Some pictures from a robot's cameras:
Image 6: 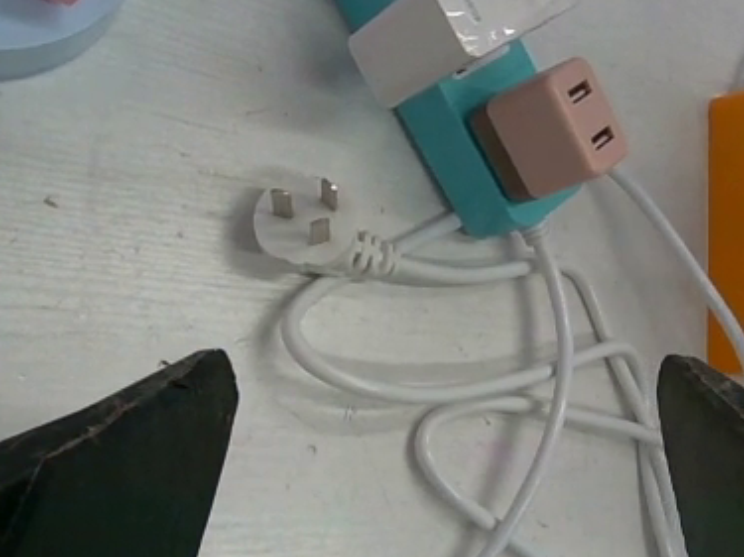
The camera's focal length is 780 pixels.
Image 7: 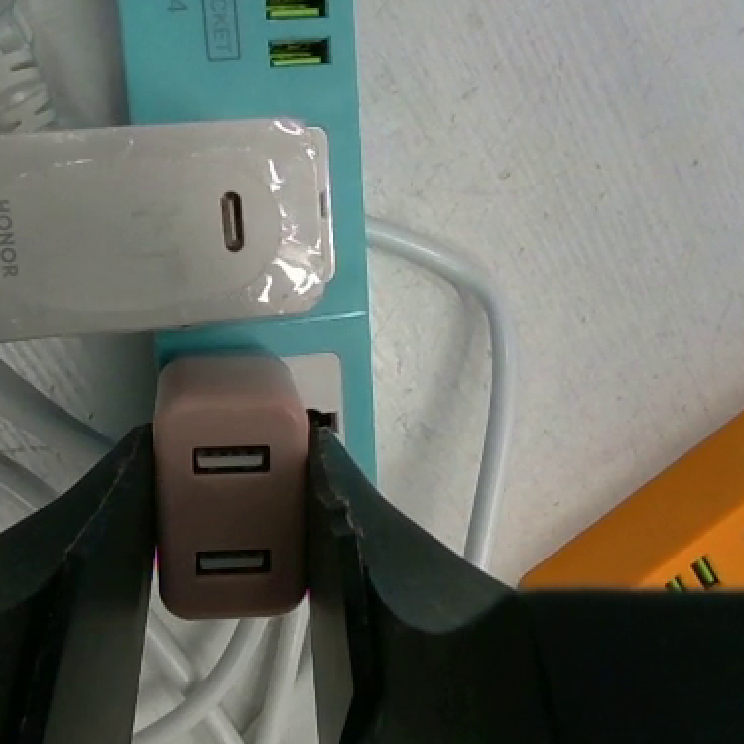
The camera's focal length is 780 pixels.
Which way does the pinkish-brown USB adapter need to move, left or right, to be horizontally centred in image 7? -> Right.
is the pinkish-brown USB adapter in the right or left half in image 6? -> Right.
